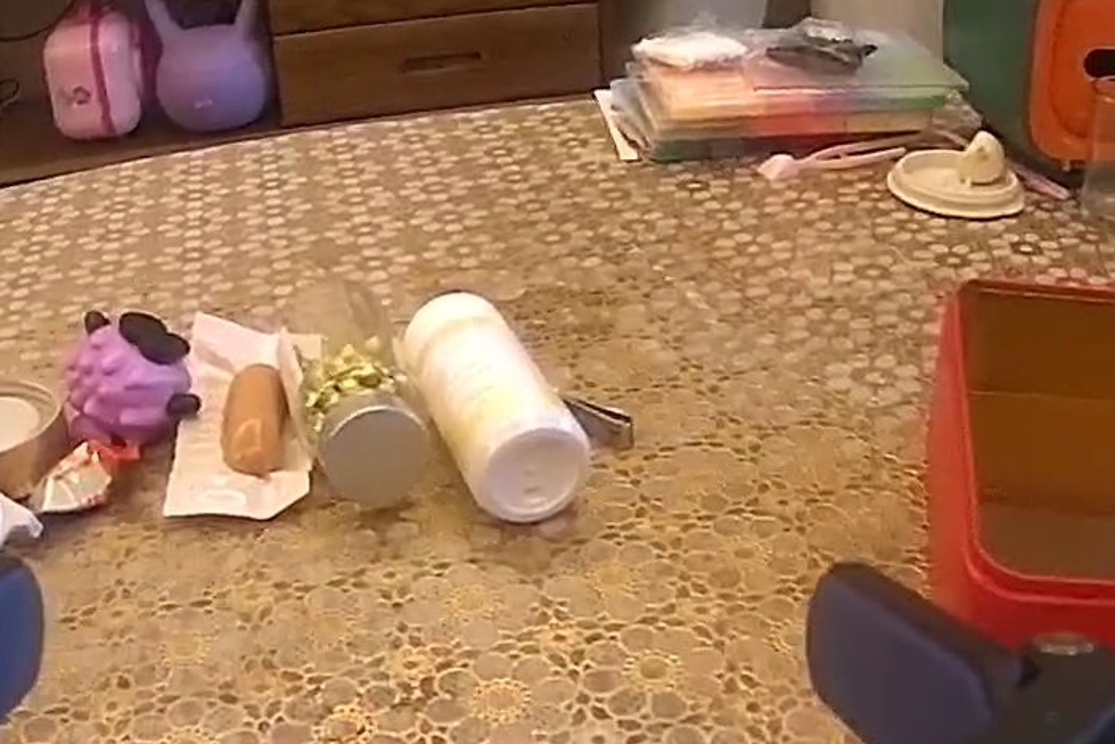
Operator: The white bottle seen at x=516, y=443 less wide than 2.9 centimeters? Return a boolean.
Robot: False
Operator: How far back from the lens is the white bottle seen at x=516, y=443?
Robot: About 41.0 centimeters.
